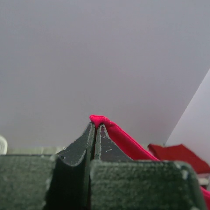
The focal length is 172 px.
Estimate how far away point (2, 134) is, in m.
0.717
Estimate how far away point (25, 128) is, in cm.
73.9
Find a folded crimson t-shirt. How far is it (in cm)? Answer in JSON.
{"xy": [179, 155], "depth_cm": 91.1}
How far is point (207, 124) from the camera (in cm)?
90.9
